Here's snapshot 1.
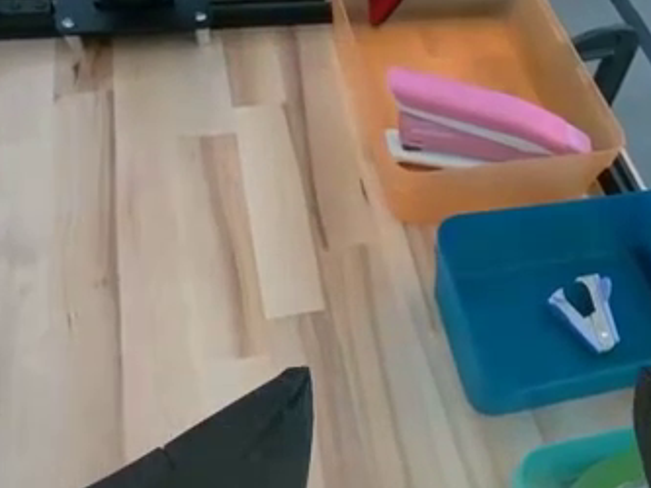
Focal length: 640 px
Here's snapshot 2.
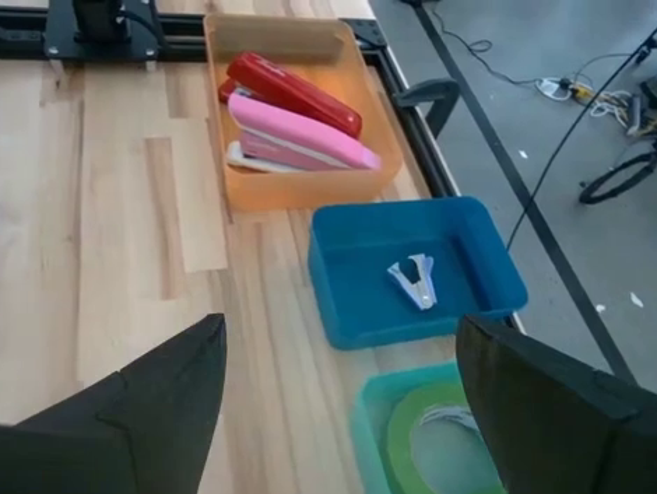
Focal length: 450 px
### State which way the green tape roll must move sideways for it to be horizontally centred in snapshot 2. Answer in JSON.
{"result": "left"}

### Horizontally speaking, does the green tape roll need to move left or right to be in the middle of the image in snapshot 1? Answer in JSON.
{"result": "left"}

